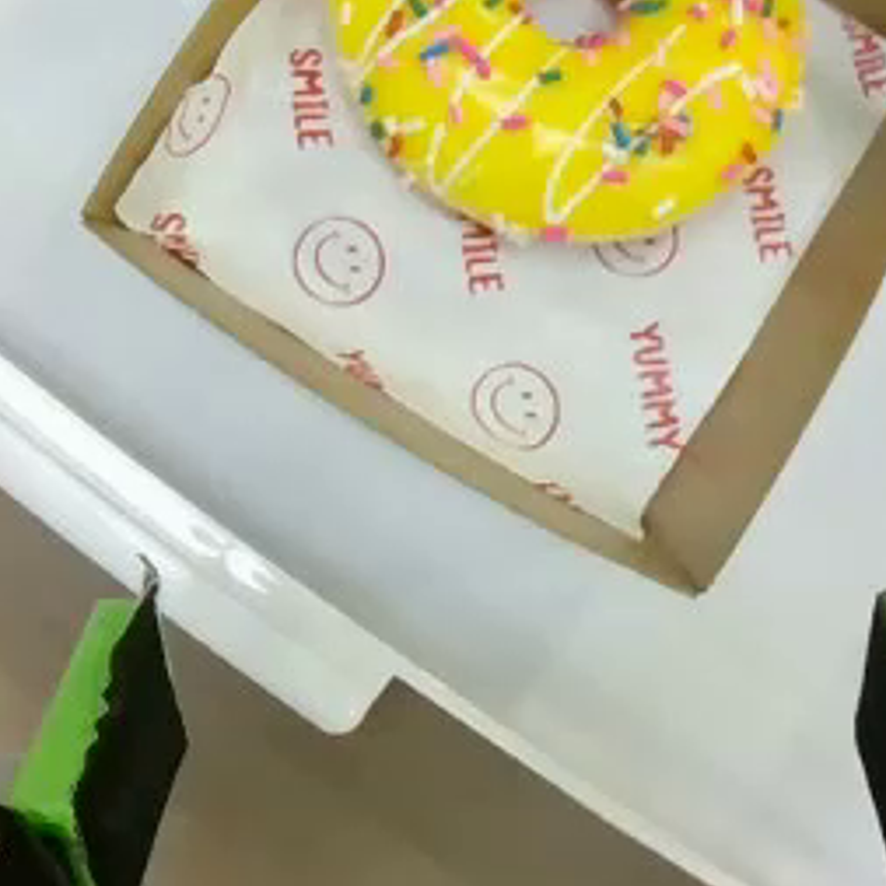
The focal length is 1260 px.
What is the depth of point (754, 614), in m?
0.245
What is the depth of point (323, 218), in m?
0.246
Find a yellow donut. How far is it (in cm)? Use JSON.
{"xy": [586, 141], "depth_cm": 22.1}
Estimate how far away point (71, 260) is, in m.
0.238
